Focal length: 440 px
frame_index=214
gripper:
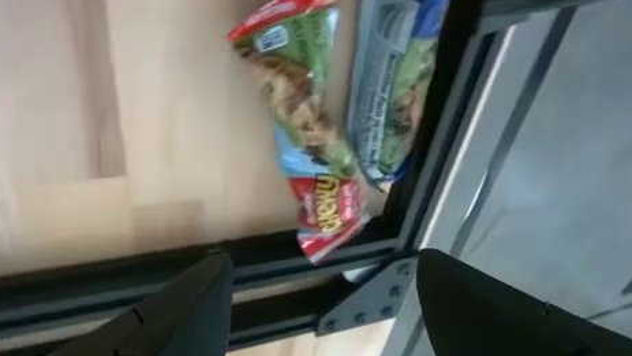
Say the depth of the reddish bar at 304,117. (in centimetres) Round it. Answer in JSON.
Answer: {"value_cm": 17}
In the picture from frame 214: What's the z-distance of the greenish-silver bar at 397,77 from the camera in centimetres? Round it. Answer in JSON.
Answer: {"value_cm": 18}
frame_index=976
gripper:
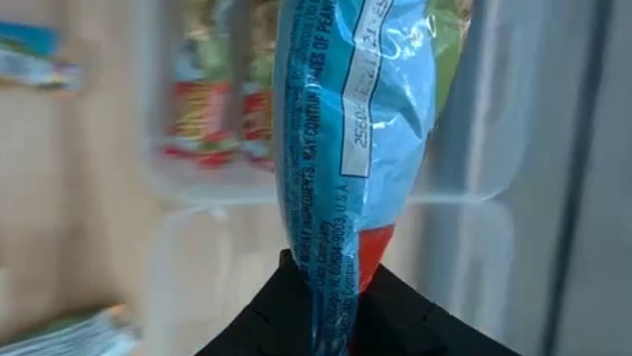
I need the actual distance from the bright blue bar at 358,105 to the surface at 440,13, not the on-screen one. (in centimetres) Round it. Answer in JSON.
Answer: {"value_cm": 2}
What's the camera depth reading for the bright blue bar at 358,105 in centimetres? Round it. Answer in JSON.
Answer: {"value_cm": 8}
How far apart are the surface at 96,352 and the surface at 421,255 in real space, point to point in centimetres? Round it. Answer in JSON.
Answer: {"value_cm": 22}
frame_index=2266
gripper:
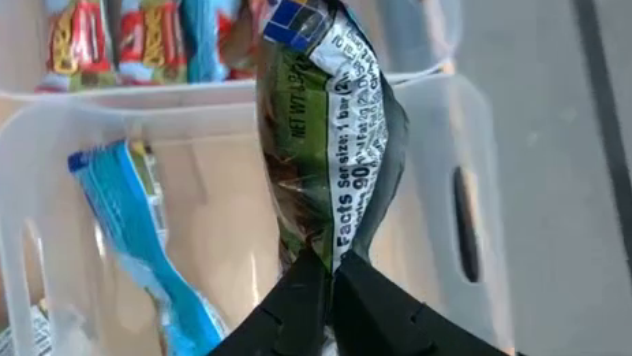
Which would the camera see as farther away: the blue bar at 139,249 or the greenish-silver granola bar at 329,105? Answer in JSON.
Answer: {"value": "blue bar"}
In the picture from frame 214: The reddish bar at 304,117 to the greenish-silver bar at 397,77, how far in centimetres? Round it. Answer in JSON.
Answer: {"value_cm": 4}
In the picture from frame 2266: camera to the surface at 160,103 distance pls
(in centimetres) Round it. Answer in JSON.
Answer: {"value_cm": 23}
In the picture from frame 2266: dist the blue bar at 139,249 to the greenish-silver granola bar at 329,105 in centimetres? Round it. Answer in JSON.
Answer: {"value_cm": 15}
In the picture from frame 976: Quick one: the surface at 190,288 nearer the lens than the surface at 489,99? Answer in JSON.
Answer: {"value": true}
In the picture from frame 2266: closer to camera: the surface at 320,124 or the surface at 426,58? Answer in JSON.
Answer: {"value": "surface at 320,124"}
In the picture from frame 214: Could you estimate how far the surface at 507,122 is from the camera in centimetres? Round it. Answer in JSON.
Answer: {"value_cm": 176}
